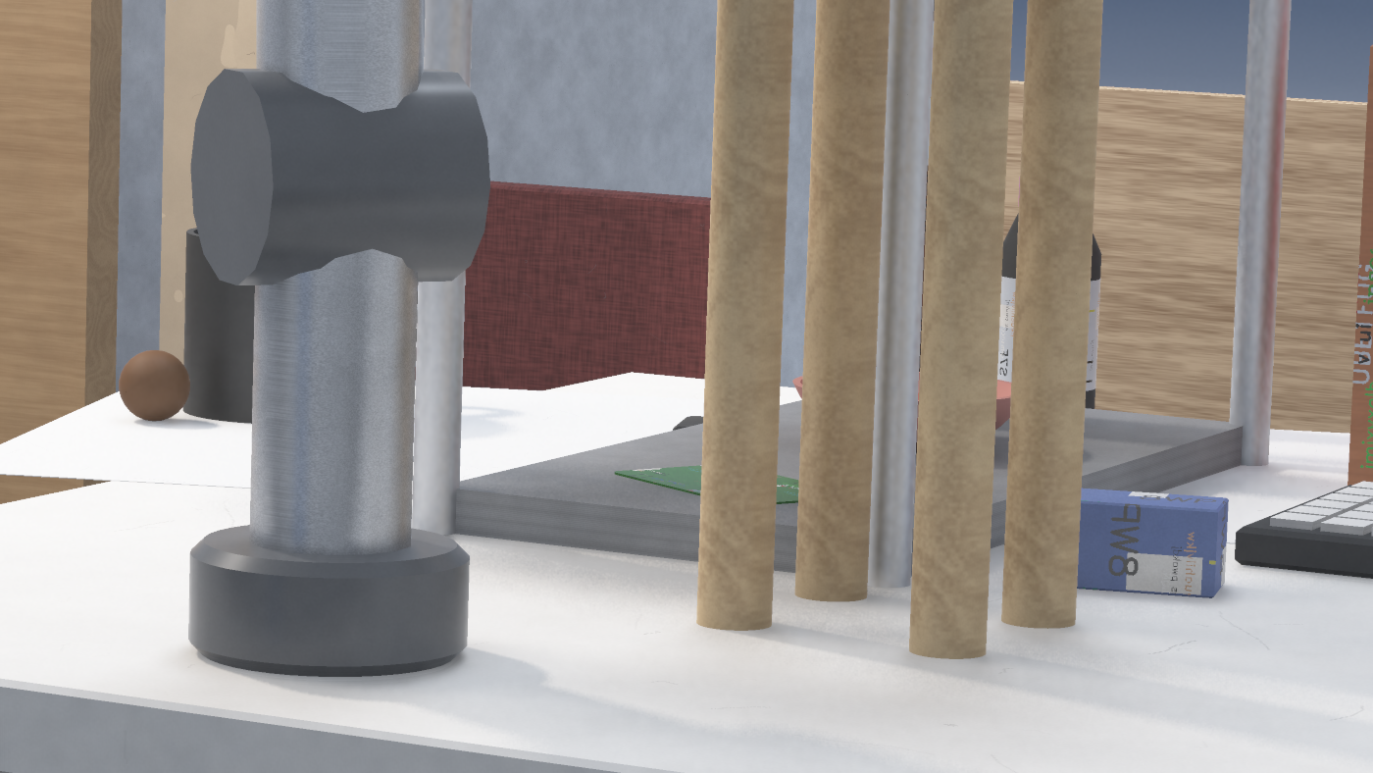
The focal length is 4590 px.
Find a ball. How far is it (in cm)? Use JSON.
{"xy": [154, 386], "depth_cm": 191.4}
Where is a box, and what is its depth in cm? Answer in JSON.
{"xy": [1152, 542], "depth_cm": 158.4}
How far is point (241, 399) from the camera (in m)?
1.93
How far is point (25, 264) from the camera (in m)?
3.64
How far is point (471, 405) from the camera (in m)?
2.01
